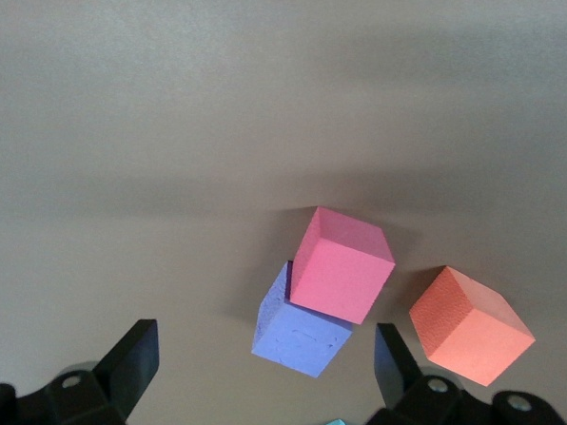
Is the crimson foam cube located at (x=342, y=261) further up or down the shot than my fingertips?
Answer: up
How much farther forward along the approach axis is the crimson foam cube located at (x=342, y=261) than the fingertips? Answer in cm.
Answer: 10.4
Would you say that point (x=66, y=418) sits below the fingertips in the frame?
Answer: yes
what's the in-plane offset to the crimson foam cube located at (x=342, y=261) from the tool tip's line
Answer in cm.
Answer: right: 4.8, up: 1.0
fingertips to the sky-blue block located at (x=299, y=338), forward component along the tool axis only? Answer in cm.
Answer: 12.6
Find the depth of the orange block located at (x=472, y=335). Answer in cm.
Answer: 28.7
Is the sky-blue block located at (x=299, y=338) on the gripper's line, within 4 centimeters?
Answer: no
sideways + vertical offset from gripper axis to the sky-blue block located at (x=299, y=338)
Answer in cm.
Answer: right: 1.7, down: 5.8
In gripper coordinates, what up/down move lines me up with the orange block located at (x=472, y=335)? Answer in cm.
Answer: down: 5.3
